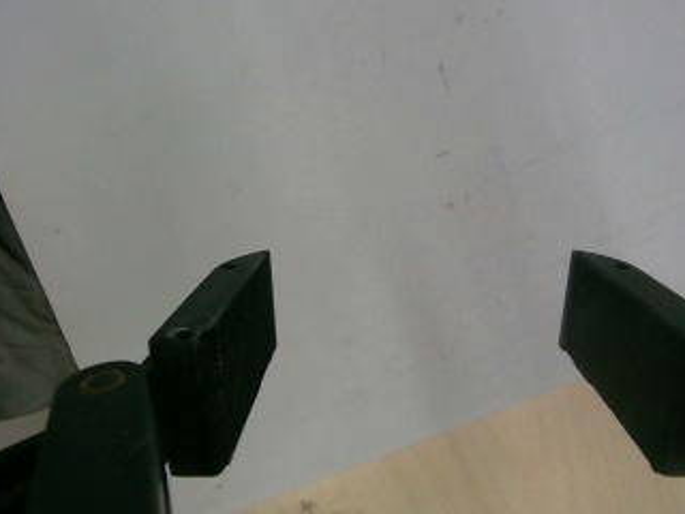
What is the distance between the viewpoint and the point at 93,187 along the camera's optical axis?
9.84 inches

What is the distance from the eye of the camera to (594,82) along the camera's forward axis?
9.34 inches

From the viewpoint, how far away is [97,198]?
0.250 meters

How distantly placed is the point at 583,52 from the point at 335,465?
26.0 cm

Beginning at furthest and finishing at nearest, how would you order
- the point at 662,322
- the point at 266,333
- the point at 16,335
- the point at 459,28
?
1. the point at 16,335
2. the point at 459,28
3. the point at 266,333
4. the point at 662,322

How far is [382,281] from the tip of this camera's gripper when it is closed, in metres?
0.137

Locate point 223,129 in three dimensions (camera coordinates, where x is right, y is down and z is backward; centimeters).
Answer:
(-6.1, -6.6, -24.5)

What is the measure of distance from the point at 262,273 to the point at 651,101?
24.4 cm

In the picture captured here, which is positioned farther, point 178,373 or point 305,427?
point 305,427

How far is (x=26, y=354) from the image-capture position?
36.3cm

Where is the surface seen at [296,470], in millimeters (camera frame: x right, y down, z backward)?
(-25, 117, -257)

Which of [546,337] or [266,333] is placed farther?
[546,337]

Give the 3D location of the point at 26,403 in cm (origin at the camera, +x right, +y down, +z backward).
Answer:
(-24.3, 11.3, -37.5)

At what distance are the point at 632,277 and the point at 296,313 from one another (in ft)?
0.608

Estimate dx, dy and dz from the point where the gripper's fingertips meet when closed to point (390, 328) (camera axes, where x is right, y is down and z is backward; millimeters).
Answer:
(9, 32, -138)

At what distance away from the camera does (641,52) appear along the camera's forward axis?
0.235m

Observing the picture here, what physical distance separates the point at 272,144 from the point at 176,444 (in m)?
0.191

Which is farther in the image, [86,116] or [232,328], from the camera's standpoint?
[86,116]

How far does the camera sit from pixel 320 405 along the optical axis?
253 mm

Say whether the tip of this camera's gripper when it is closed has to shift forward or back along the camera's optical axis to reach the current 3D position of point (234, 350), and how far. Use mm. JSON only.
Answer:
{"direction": "back", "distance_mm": 28}

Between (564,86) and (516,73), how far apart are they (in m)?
0.026

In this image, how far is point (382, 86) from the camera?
0.241 metres

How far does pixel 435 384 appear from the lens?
25.1 centimetres

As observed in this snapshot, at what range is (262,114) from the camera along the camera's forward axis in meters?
0.244

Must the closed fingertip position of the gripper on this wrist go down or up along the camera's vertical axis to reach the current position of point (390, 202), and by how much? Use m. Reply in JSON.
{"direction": "up", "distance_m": 0.035}

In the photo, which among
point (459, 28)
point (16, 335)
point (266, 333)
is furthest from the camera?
point (16, 335)
